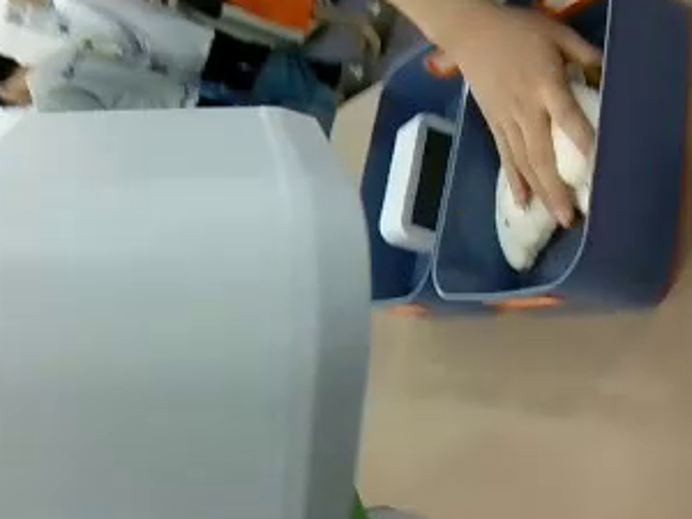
What's the z-distance of the plush toys seen at (529,217) from the camera? (Unit: cm)
approximately 67.7 cm
I want to know how far the point at (663,134) is from the camera. (Unit: cm)
approximately 58.8 cm
what is distance of the point at (33,363) to the camera
(Unit: cm)
approximately 7.6 cm
Okay, the point at (561,121) versus the point at (271,176): which one's closer to the camera?
the point at (271,176)
